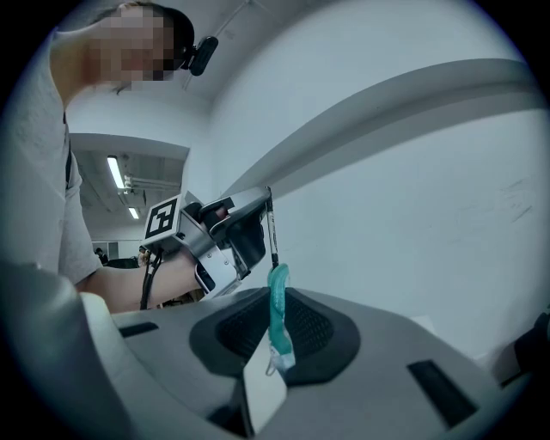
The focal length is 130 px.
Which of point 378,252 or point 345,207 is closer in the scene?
point 378,252

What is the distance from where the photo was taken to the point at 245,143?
0.670 m

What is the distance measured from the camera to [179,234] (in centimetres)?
13.2

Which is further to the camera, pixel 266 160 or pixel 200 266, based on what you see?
pixel 266 160

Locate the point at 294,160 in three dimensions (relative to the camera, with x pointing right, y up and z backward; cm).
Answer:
(9.0, 31.8, -62.7)

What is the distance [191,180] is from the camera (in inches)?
37.55

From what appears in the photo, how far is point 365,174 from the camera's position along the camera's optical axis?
16.58 inches

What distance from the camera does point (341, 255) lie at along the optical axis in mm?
485

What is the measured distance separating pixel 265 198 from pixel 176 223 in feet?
0.407

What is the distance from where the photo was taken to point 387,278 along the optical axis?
36.2cm

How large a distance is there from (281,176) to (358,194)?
41.7 centimetres

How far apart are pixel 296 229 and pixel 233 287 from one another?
20.39 inches

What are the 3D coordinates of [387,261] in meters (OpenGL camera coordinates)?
(0.391, -0.140, -0.368)

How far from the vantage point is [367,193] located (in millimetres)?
421

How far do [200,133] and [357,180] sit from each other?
1.567m

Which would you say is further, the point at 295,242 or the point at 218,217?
the point at 295,242

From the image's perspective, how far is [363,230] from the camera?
1.413ft
